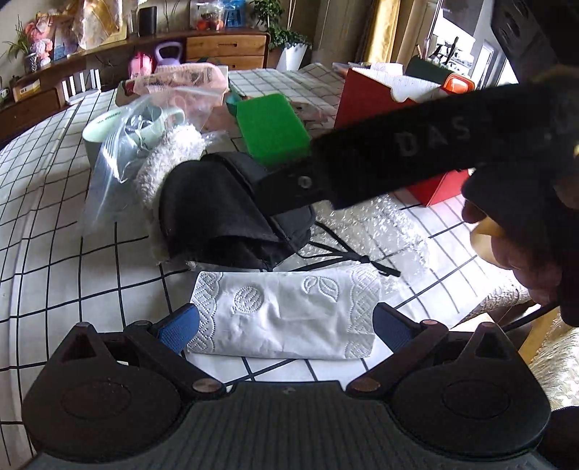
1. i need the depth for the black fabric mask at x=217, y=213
The black fabric mask at x=217, y=213 sits about 7.1 inches away.
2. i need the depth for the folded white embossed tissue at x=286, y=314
The folded white embossed tissue at x=286, y=314 sits about 6.7 inches away.
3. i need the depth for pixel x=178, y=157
Pixel x=178, y=157 sits about 7.9 inches away.
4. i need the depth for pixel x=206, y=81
Pixel x=206, y=81 sits about 11.1 inches away.
